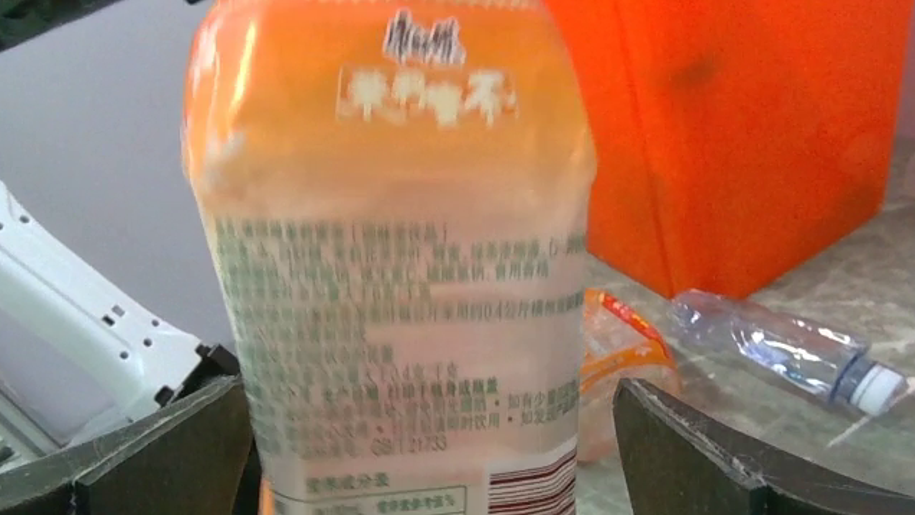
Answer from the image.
The real-world length of the bottle at (791, 345) comes to approximately 172 millimetres.
